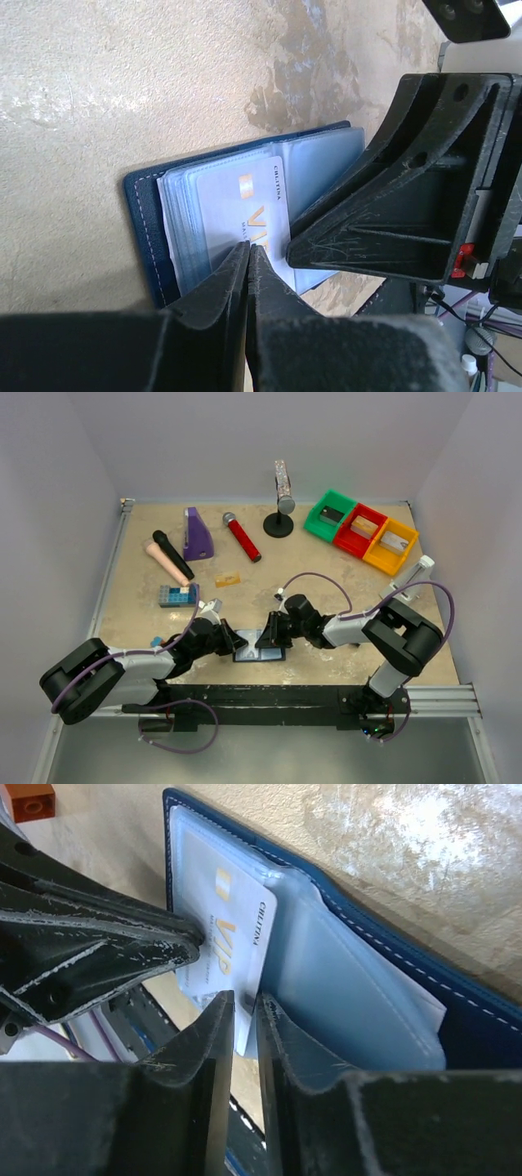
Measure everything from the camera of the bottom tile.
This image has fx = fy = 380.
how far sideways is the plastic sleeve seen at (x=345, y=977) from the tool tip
Right: 0.030 m
